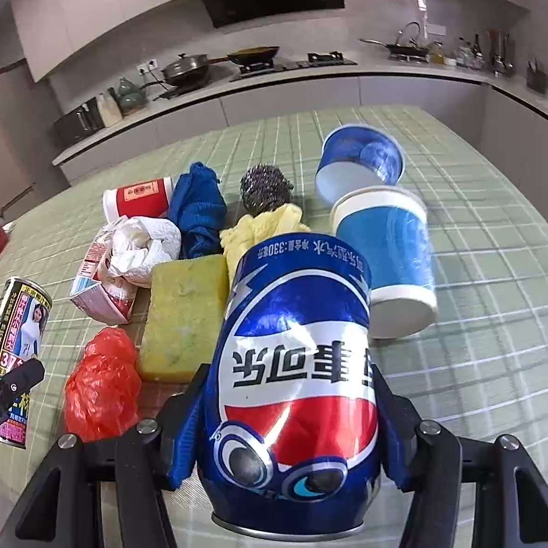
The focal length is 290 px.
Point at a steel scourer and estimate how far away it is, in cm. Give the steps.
Pixel: (263, 190)
Edge pixels: (240, 198), (287, 179)
Size in pixels = sqrt((287 - 240)^2 + (198 - 179)^2) = 51 px
Real size ≈ 4.9 cm
Depth = focal length * real size / size in pixels = 290 * 4.9 / 51 = 27.9 cm
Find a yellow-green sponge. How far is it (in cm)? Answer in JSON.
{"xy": [183, 320], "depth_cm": 18.7}
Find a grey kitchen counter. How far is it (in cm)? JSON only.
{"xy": [284, 89], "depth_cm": 126.2}
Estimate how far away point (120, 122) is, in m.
1.390
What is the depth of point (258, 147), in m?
0.410
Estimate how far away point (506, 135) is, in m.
1.099
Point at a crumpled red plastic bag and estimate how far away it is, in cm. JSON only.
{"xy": [103, 390], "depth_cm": 13.2}
